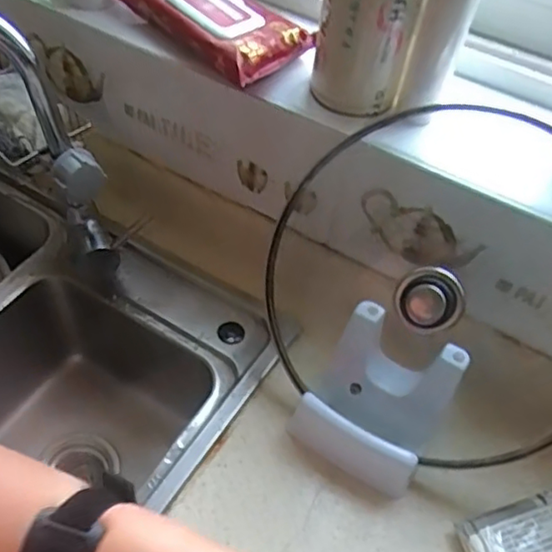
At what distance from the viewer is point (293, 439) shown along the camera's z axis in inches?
25.11

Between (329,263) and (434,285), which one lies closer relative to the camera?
(434,285)

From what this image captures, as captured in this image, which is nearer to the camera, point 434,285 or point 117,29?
point 434,285

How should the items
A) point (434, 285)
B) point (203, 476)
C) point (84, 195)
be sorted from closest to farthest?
point (434, 285) → point (203, 476) → point (84, 195)

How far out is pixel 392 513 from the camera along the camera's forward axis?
0.594m

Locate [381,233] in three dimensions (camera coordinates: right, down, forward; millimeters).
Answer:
(106, -42, 652)

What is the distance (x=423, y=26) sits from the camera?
564 millimetres

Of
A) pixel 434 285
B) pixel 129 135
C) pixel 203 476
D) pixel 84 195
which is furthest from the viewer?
pixel 129 135

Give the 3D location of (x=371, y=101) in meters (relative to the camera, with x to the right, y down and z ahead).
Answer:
(0.088, -0.163, 0.616)

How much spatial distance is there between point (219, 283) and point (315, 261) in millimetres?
120

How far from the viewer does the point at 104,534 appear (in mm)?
272

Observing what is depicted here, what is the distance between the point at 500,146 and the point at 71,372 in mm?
600

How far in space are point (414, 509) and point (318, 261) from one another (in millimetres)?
287

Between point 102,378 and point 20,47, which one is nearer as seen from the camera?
point 20,47

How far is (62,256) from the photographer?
76.4 cm

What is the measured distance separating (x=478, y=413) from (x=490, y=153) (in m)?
0.264

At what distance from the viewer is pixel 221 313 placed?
28.99 inches

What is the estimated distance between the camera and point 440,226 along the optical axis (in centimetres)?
61.3

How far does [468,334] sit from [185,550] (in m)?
0.467

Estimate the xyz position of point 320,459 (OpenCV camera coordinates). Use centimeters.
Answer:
(4.5, 18.9, 62.7)

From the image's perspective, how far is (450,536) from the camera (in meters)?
0.587

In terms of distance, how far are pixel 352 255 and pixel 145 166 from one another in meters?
0.302

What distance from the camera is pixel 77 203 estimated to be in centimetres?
69.1
